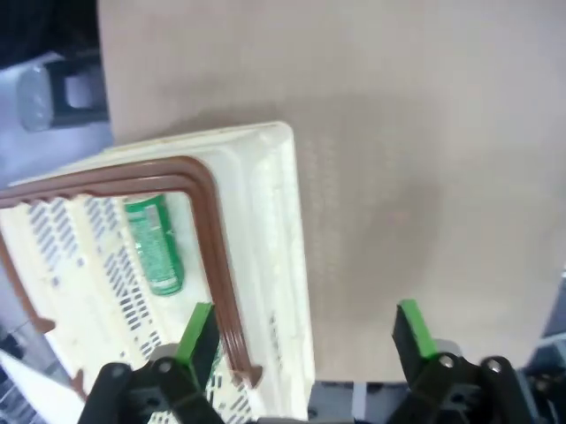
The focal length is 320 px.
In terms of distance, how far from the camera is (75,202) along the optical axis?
31.7 cm

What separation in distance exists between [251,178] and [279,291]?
0.366 ft

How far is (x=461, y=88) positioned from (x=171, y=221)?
365 mm

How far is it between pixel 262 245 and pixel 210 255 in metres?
0.077

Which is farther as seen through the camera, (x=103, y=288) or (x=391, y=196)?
(x=103, y=288)

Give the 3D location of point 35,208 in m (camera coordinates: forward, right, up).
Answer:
(0.260, -0.253, 0.010)

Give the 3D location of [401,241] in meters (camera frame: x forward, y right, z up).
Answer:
(0.344, 0.134, -0.027)

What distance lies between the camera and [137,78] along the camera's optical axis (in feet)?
1.104

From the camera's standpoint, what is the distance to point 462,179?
0.303 meters

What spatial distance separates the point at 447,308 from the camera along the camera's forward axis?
362 millimetres

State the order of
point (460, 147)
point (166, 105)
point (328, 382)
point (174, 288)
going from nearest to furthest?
point (460, 147)
point (166, 105)
point (174, 288)
point (328, 382)

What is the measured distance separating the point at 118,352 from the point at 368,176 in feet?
1.267

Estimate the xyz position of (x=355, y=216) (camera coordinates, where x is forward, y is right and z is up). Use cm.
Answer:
(34.5, 8.1, 0.1)

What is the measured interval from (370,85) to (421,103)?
0.177 ft

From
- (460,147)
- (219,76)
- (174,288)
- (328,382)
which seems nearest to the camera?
(460,147)

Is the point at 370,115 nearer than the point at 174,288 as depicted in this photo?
Yes

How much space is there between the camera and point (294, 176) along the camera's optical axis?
1.074ft

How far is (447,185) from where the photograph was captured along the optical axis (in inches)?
12.19

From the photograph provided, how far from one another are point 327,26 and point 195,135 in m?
0.178

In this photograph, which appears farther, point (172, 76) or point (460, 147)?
point (172, 76)

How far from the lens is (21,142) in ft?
3.866

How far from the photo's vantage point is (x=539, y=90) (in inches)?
9.62

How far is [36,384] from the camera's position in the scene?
34.18 inches
